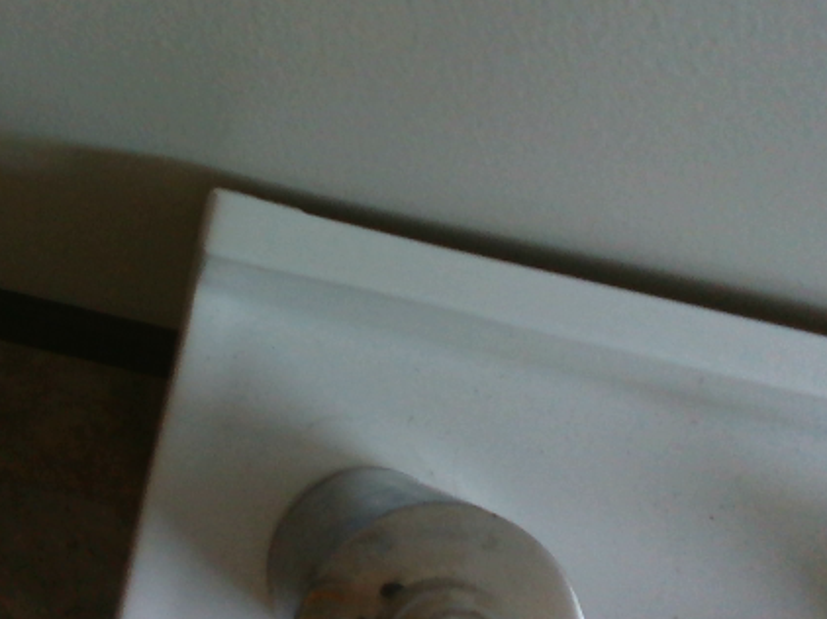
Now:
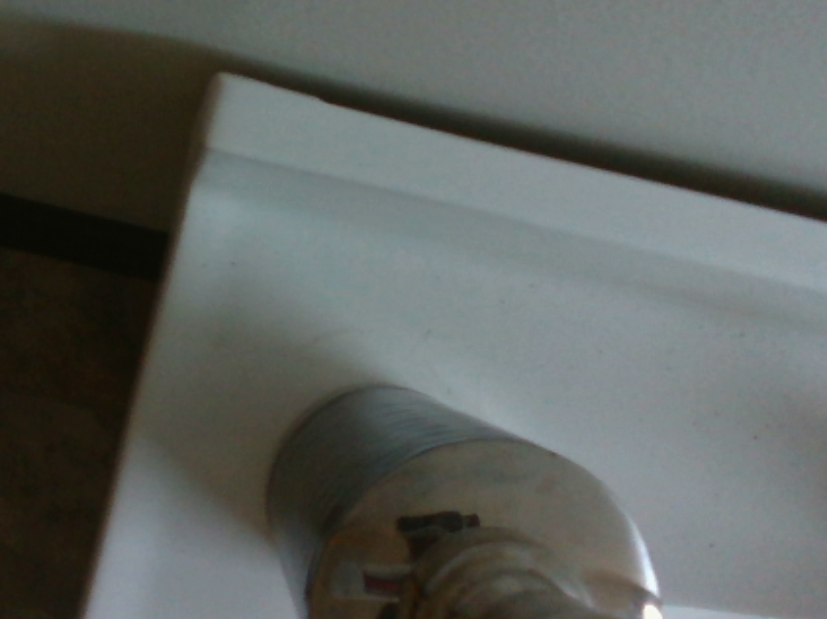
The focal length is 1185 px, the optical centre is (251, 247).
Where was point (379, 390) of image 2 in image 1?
[366, 470]
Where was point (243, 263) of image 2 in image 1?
[245, 357]
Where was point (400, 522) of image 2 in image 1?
[367, 574]
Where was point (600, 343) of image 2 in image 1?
[567, 429]
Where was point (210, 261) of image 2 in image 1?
[215, 355]
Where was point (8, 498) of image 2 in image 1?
[33, 594]
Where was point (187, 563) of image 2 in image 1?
out of view
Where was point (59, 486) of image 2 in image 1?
[82, 582]
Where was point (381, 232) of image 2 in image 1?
[367, 329]
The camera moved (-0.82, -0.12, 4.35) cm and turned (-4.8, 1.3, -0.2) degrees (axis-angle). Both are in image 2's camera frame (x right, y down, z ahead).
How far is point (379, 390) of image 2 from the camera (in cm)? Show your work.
In image 1: (366, 470)
Lens distortion: small
Corrected for the turn = (366, 470) rotated by (4.8, -1.3, 0.2) degrees = (337, 369)
Shift in x = 337 - 379 = -42 px
Pixels from centre = 337 - 251 = 86 px
Depth = (focal length · move right - pixels from centre · move ahead) / shift = (1185 · (-0.82) - 86 · 4.35) / (-42) = (-971.7 - 374.1) / (-42) = -1345.8 / (-42) = 32.0 cm
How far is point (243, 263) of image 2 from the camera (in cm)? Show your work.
In image 1: (245, 357)
Lens distortion: small
Corrected for the turn = (245, 357) rotated by (4.8, -1.3, 0.2) degrees = (218, 257)
Shift in x = 218 - 243 = -25 px
Pixels from centre = 218 - 251 = -33 px
Depth = (focal length · move right - pixels from centre · move ahead) / shift = (1185 · (-0.82) - (-33) · 4.35) / (-25) = (-971.7 - (-143.55)) / (-25) = -828.15 / (-25) = 33.1 cm
